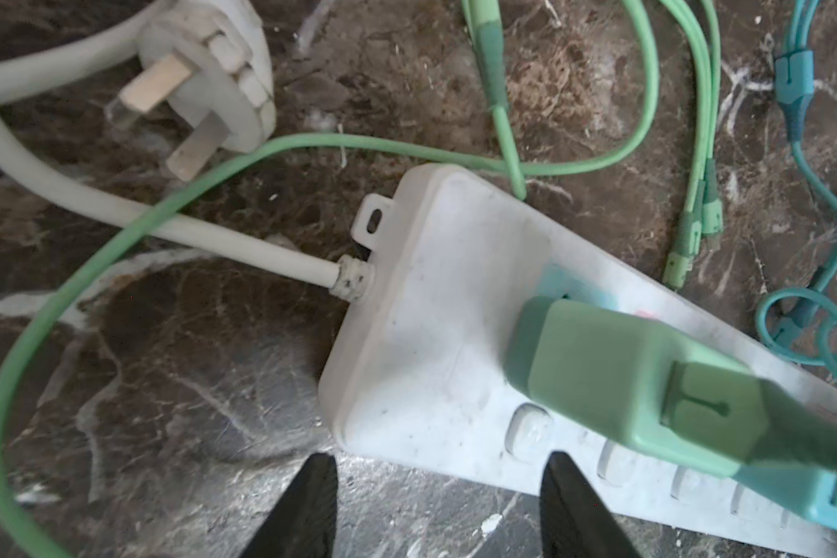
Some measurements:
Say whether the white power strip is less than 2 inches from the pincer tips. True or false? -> true
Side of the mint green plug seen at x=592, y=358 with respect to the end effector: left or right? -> right
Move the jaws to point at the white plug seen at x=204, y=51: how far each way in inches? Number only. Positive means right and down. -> -2, -3
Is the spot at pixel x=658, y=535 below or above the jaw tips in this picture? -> below
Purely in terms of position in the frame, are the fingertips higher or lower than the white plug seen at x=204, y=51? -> lower
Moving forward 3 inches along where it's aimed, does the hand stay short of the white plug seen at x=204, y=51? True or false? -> false
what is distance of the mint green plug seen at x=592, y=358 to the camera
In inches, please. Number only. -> 4
